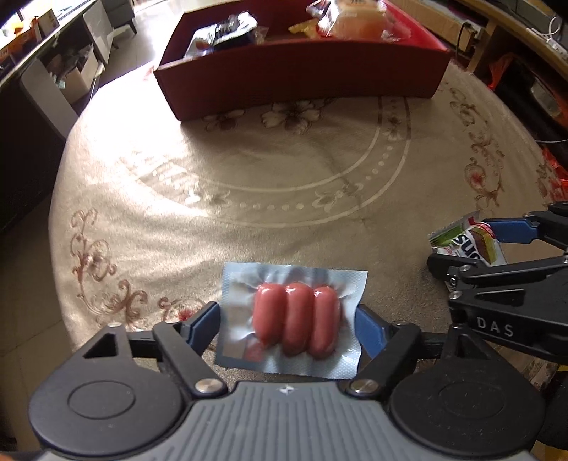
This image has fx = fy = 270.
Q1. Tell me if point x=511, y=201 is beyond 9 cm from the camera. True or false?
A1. True

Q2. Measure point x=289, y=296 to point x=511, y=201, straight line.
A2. Roughly 24.0 cm.

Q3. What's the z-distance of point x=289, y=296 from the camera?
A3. Around 14.7 cm.

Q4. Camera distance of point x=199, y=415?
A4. Close to 4.8 cm.

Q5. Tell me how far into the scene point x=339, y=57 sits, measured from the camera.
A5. 18.4 cm.

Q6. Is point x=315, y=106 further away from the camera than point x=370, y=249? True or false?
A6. True

